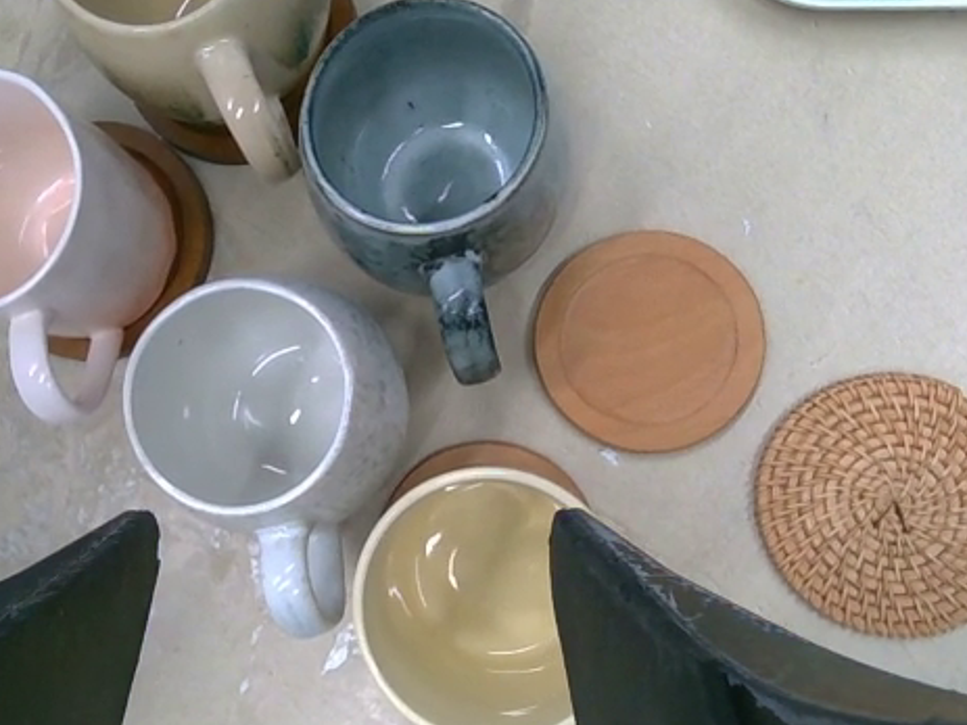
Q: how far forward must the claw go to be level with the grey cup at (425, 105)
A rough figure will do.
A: Roughly 23 centimeters ahead of the tips.
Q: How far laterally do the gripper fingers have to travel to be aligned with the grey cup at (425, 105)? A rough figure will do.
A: 2 centimeters right, roughly.
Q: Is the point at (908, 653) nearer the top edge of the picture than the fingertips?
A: No.
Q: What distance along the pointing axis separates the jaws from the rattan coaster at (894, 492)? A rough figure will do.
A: It's 10 centimeters.
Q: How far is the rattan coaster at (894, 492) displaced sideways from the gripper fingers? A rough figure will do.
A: 20 centimeters right, roughly.
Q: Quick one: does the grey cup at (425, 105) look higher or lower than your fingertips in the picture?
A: The grey cup at (425, 105) is higher in the picture.
